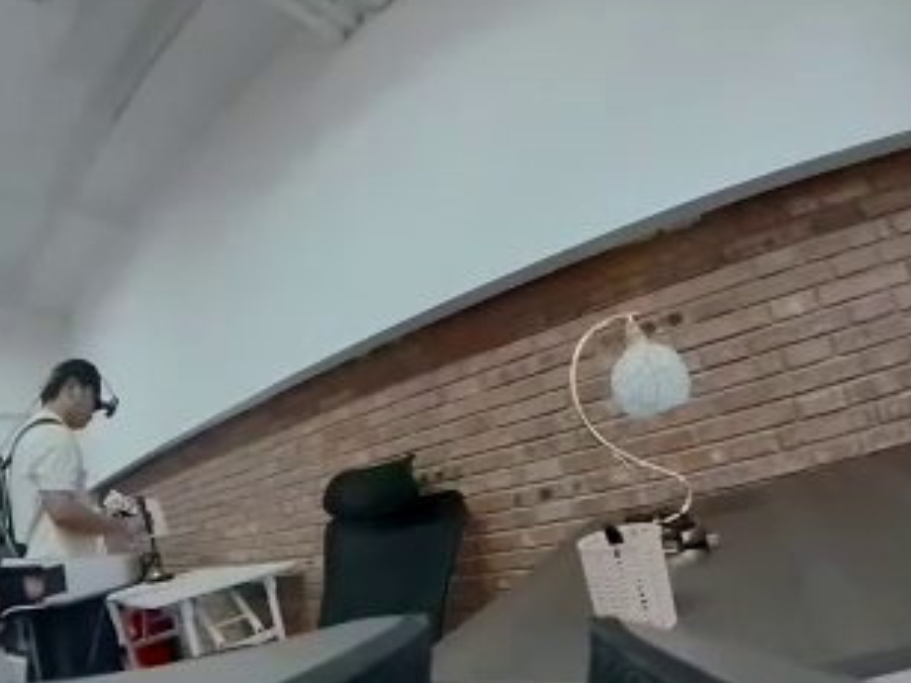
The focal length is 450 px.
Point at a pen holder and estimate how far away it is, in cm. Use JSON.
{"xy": [624, 577], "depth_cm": 40.9}
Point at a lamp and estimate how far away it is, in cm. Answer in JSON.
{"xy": [651, 375], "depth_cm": 70.6}
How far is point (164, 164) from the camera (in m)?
2.231
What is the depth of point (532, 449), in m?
1.251
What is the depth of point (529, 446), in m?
1.256
